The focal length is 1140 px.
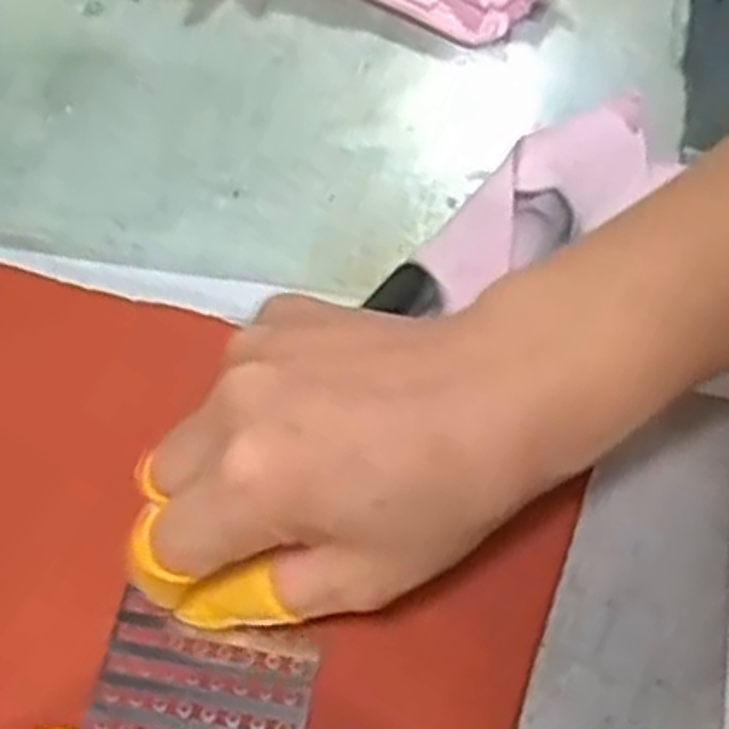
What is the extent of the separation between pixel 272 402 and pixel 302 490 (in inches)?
0.84

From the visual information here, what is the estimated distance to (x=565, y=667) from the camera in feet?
1.012

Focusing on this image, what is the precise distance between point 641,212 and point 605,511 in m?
0.088

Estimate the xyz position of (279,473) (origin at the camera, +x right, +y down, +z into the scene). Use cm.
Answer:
(-1.9, 2.4, 25.2)

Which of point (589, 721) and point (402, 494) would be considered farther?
point (589, 721)

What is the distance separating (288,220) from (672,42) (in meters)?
0.159

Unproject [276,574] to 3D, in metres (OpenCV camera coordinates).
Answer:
(-0.022, 0.052, 0.282)

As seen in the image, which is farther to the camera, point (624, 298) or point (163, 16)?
point (163, 16)

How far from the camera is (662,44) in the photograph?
419 millimetres

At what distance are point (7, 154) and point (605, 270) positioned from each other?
23.1 centimetres

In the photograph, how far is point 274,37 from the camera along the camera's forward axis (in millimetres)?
434

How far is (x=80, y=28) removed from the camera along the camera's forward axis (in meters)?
0.439

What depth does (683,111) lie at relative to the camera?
16.04 inches

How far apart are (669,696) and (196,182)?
0.227 m

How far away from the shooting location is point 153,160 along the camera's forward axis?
40.5cm

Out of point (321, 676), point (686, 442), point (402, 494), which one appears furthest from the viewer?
point (686, 442)

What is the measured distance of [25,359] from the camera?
0.411 metres

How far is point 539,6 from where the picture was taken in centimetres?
42.1

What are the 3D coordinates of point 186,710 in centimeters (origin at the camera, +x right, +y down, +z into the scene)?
(-4.7, 9.1, 30.2)

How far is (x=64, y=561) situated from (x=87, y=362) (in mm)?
71

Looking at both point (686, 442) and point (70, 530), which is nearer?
point (686, 442)

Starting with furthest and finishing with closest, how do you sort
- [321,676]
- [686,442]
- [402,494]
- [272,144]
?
[272,144] > [686,442] > [321,676] > [402,494]

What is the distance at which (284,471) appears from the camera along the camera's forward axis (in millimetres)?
252
